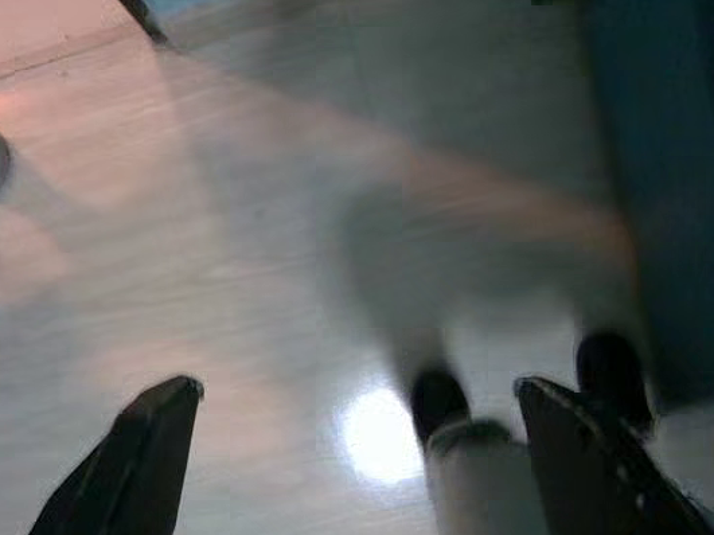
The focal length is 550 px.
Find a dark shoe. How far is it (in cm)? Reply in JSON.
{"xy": [440, 401], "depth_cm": 63.6}
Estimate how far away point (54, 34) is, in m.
0.679
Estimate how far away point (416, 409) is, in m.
0.649
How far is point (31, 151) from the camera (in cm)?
69.0
